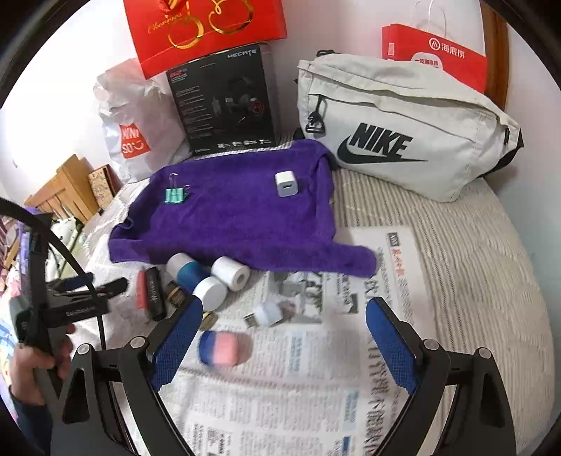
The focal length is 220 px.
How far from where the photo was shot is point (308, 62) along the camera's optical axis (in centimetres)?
26.3

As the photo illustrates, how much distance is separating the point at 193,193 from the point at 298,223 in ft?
0.69

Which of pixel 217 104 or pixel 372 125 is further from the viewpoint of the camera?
pixel 217 104

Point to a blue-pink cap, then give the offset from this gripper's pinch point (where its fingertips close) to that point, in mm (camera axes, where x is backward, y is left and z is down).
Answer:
(222, 350), offset (-43, 58, 65)

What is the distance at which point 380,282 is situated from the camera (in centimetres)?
21.3

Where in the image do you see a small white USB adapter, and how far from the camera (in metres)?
(265,314), 0.190 metres

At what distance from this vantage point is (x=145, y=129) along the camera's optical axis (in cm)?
33.9

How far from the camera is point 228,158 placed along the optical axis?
14.52 inches

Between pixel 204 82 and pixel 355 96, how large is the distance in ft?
0.96

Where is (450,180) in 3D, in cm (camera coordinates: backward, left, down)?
(-24.5, -24.7, -8.7)

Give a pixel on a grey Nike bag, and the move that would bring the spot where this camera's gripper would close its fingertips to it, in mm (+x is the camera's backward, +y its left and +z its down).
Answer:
[403, 129], offset (-115, -165, -190)

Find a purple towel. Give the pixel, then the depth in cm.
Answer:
(231,224), 29.6 cm

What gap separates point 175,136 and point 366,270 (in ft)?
1.58

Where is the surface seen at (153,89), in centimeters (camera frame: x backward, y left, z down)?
(-32.4, 29.0, -32.7)

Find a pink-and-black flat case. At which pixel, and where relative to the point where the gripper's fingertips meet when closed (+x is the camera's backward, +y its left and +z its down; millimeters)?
(149, 293), offset (-101, 173, 33)

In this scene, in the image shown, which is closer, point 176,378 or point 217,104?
point 176,378

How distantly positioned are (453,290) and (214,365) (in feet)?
0.89

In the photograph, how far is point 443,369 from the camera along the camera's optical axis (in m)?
0.05

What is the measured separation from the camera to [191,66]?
29.9 cm

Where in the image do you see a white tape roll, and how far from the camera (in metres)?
[230,273], 0.217 metres

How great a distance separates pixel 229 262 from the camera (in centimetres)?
22.7

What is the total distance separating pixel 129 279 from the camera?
261 mm

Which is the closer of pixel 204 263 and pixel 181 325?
pixel 181 325
